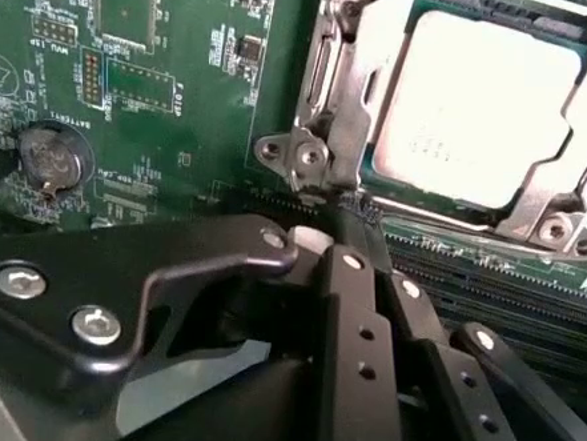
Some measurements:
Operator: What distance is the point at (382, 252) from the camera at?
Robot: Around 137 millimeters.
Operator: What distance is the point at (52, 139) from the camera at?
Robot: Around 162 millimeters.
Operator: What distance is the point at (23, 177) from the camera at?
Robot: Around 181 millimeters.
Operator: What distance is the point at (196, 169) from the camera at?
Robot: Around 164 millimeters.
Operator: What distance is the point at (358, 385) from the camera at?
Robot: Around 76 millimeters.
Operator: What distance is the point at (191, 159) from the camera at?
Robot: Around 162 millimeters.
